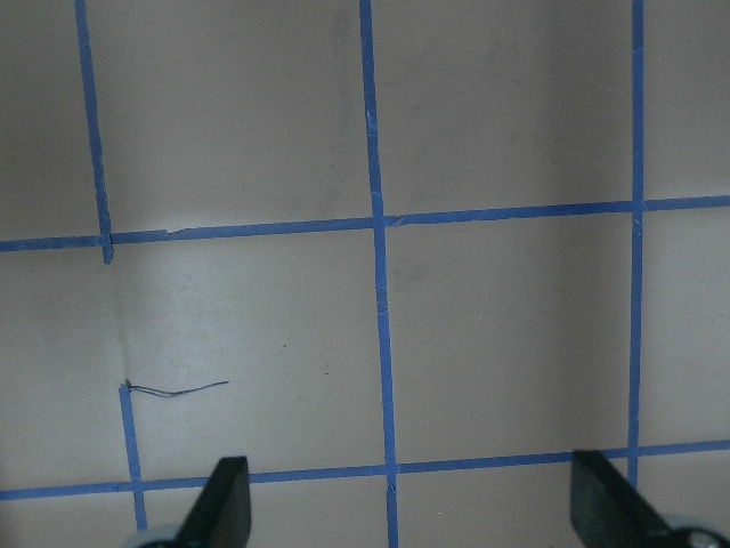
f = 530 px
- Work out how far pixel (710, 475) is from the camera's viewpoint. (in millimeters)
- approx. 525 mm
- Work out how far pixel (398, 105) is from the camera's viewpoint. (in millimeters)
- approx. 468 mm
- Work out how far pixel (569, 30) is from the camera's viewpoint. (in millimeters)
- approx. 463 mm
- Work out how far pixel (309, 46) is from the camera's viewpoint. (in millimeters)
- approx. 459 mm
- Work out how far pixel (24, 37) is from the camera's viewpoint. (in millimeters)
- approx. 452 mm
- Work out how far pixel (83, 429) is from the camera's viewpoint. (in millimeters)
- approx. 502 mm
